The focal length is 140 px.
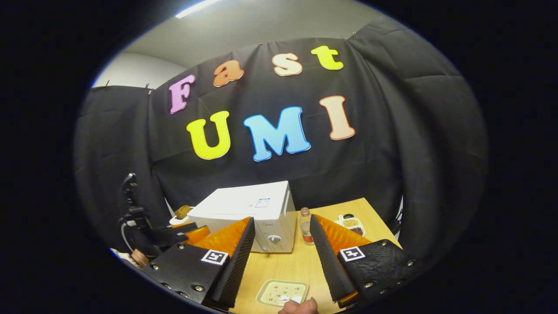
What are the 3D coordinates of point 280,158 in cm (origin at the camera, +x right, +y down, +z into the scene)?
(2.5, -7.4, 80.0)

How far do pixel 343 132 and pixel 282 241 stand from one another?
0.676 meters

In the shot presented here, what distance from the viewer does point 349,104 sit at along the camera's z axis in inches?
25.37

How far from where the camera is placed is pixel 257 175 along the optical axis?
2.787ft

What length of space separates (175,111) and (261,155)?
75.5 centimetres

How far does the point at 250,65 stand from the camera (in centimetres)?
62.8

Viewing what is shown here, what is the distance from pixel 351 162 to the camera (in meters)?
0.745

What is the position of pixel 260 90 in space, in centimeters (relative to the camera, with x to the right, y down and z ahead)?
(-8.7, -50.4, 68.4)

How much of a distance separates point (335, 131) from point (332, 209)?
47.5 cm

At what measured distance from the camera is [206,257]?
0.201 feet

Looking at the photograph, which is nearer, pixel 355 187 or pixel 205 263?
pixel 205 263

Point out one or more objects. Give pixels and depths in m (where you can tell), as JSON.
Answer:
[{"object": "small bottle", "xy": [306, 226]}, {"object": "microwave", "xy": [248, 209], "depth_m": 0.482}, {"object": "pale square plate", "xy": [281, 292]}]

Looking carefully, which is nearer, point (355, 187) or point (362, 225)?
point (362, 225)

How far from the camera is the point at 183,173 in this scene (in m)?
0.905

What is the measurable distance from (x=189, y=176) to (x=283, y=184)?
2.313ft

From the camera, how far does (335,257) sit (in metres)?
0.068

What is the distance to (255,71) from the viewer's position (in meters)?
0.642

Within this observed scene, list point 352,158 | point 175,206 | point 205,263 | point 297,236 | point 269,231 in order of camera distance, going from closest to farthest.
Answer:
point 205,263, point 269,231, point 297,236, point 352,158, point 175,206
